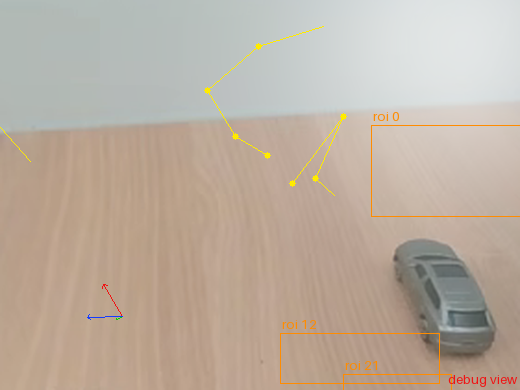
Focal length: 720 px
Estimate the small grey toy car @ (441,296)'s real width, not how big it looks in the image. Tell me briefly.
I'd say 2.8 centimeters.
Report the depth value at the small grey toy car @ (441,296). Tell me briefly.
Maybe 30.0 centimeters.
